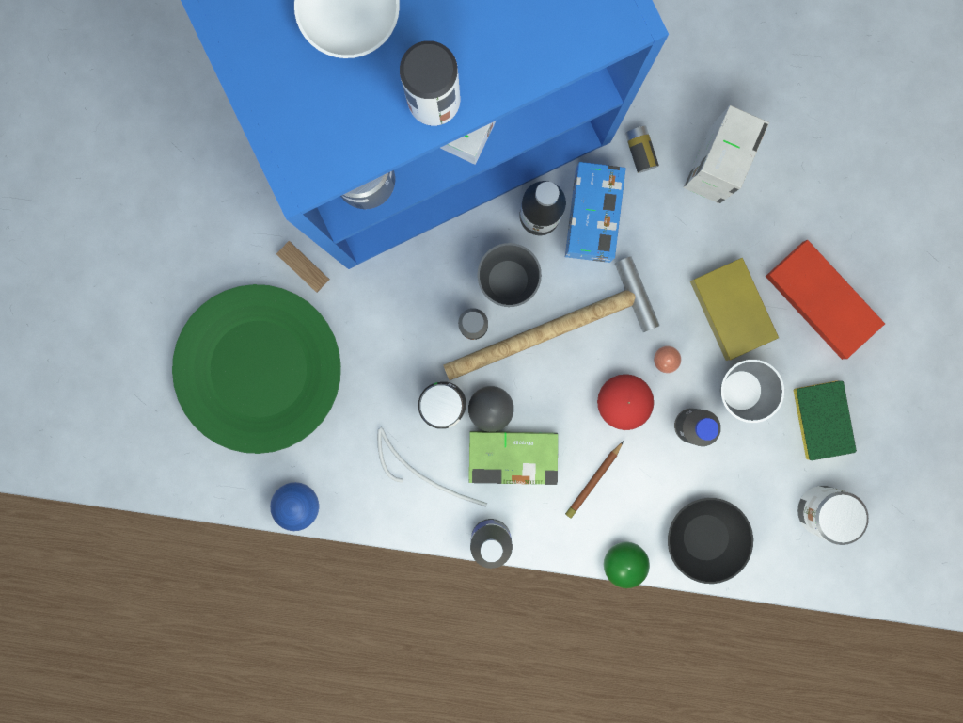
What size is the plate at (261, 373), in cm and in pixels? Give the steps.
Real size ~ 24.5 cm
Opposite edges: (197, 309), (315, 428)
Size in pixels = sqrt((315 - 197)**2 + (428 - 309)**2) = 168 px
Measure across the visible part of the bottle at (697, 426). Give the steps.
Real size ~ 5.1 cm
Opposite edges: (697, 409), (697, 445)
Size in pixels = 445 - 409 = 36 px
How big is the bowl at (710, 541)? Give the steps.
Real size ~ 12.2 cm
Opposite edges: (710, 498), (710, 583)
Size in pixels = 583 - 498 = 85 px
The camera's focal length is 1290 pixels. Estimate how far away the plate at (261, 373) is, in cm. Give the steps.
Depth = focal length * real size / size in pixels = 1290 * 24.5 / 168 = 188.1 cm
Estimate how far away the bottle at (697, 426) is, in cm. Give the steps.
Depth = focal length * real size / size in pixels = 1290 * 5.1 / 36 = 182.7 cm
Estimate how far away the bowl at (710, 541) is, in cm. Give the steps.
Depth = focal length * real size / size in pixels = 1290 * 12.2 / 85 = 185.2 cm
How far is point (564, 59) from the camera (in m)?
1.307
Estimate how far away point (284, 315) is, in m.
1.896
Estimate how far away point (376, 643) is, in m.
2.721
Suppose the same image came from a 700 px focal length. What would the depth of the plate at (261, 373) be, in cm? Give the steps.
Depth = focal length * real size / size in pixels = 700 * 24.5 / 168 = 102.1 cm
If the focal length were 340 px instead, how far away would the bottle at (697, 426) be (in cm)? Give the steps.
Depth = focal length * real size / size in pixels = 340 * 5.1 / 36 = 48.2 cm
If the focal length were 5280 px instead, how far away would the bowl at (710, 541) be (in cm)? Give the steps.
Depth = focal length * real size / size in pixels = 5280 * 12.2 / 85 = 757.8 cm
